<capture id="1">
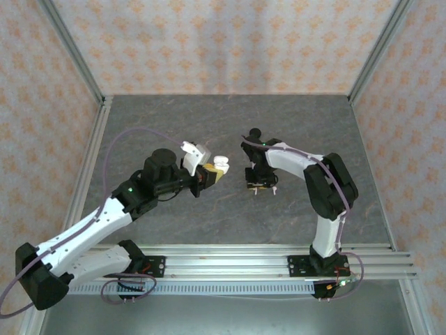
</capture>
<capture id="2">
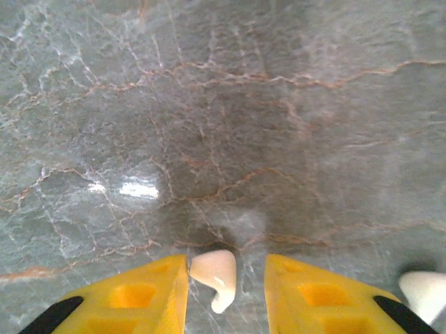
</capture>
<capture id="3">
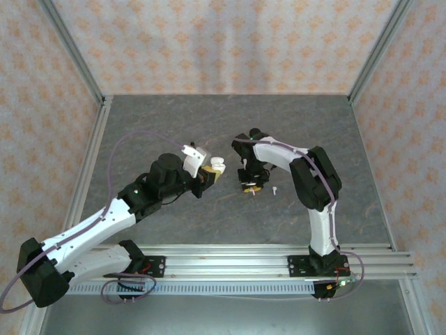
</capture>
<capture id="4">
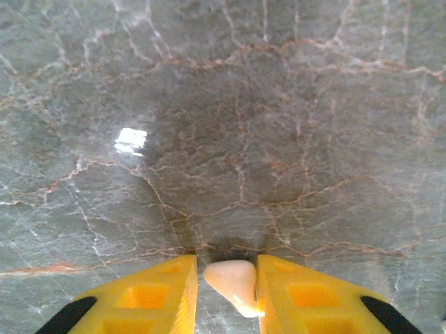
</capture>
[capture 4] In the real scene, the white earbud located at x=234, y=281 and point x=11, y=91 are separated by 7.9 centimeters, point to point.
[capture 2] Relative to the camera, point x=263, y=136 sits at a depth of 8.1 centimeters.
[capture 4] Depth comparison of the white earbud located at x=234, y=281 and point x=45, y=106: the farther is the white earbud located at x=234, y=281.
